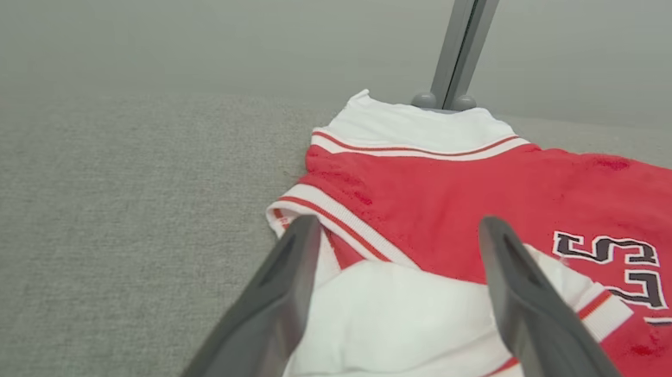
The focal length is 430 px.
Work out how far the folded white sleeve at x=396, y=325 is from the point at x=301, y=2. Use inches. 19.5
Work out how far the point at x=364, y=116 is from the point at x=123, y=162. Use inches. 6.3
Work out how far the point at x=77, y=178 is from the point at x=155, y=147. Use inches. 1.7
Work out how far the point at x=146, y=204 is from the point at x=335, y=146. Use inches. 4.2
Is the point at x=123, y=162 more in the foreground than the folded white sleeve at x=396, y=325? No.
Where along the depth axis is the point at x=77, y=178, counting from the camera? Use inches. 9.4
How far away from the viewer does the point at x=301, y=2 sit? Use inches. 21.9
